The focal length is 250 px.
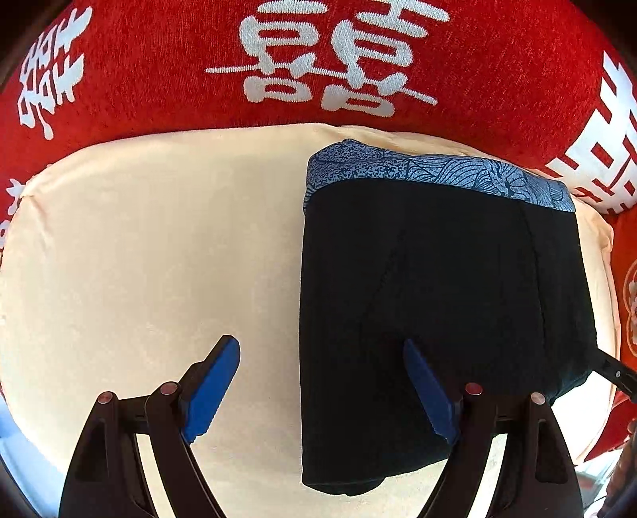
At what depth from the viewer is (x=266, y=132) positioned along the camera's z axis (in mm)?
200

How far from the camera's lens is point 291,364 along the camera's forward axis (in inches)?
6.37

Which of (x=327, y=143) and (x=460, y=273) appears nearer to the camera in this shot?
(x=460, y=273)

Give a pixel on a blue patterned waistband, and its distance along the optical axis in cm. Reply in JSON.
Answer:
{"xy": [458, 174], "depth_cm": 13.0}

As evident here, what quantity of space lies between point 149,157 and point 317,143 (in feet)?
0.576

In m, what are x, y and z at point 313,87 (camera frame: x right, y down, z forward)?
(-0.005, -0.147, 0.160)

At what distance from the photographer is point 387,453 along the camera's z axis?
8.6cm

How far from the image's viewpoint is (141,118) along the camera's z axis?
0.548ft

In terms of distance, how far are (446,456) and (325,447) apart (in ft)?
0.206

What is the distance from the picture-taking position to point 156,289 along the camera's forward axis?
0.165 meters

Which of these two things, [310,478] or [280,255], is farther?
[280,255]

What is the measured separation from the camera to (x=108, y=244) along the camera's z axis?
0.167m

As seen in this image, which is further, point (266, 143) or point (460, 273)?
point (266, 143)

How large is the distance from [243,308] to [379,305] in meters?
0.101

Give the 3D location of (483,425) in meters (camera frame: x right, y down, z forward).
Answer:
(0.047, 0.045, 0.048)

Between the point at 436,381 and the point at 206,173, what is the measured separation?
0.734 feet

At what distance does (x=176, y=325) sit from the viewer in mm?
160

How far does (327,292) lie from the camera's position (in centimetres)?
11.5
